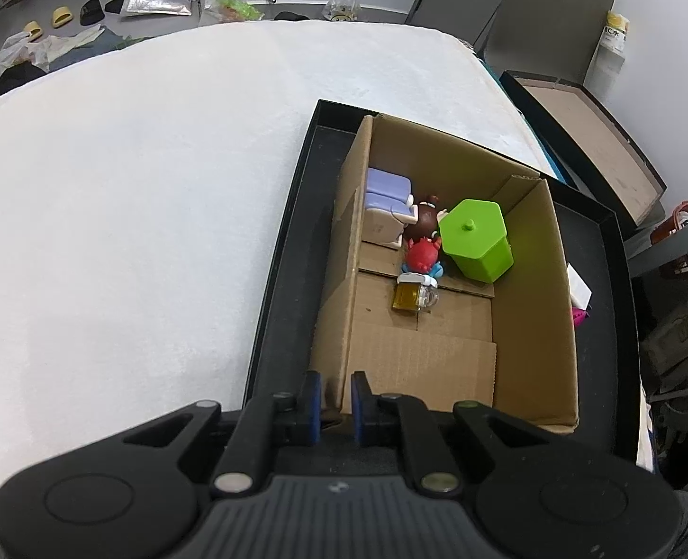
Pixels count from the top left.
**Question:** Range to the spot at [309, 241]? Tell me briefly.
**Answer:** The range from the camera to the spot at [309, 241] is 0.298 meters.

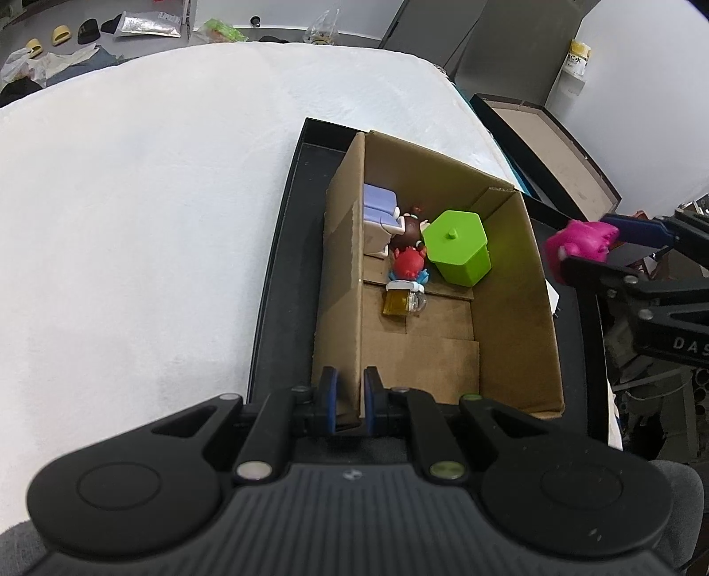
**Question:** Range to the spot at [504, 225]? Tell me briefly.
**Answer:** The range from the camera to the spot at [504, 225] is 0.282 meters.

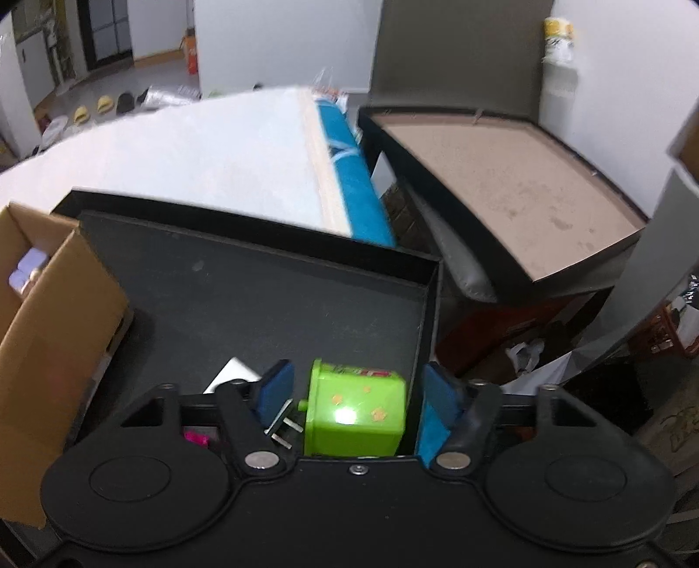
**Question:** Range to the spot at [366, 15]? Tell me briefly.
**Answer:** The range from the camera to the spot at [366, 15] is 1.044 meters.

